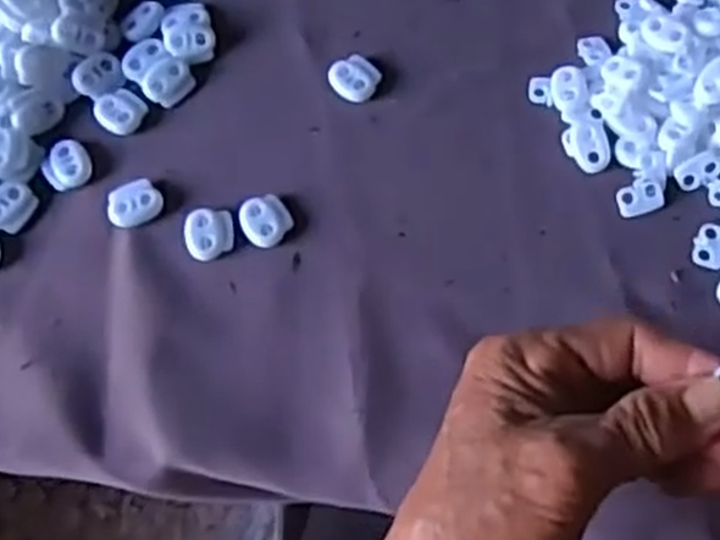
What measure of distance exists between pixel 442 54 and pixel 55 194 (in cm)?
17.7

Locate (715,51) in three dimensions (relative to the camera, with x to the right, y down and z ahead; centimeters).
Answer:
(14.9, -9.1, 37.8)

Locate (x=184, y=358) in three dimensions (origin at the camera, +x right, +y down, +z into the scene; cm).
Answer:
(-6.8, 3.4, 38.8)

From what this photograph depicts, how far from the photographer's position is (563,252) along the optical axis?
38.1 centimetres

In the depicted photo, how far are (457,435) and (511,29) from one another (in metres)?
0.210

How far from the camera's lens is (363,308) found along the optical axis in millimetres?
384

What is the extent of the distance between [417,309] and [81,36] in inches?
7.64

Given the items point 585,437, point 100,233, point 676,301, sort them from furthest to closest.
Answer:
point 100,233 → point 676,301 → point 585,437

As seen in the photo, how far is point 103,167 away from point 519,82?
184mm

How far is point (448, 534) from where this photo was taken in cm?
26.6

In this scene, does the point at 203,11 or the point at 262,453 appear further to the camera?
the point at 203,11

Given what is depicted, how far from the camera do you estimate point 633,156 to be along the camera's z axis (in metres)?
0.384

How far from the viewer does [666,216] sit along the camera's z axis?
0.378 meters

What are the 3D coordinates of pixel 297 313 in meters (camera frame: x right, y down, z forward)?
(-0.025, 0.017, 0.389)

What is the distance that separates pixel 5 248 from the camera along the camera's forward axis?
1.348ft

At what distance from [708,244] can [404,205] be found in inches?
4.93

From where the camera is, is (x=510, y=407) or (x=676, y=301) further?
(x=676, y=301)

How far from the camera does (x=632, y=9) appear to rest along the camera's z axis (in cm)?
41.0

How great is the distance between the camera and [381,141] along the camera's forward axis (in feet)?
1.335

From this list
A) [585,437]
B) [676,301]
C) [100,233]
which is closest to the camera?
[585,437]

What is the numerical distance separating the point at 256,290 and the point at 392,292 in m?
0.055

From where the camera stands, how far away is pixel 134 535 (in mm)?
878

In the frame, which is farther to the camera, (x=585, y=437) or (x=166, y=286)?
(x=166, y=286)
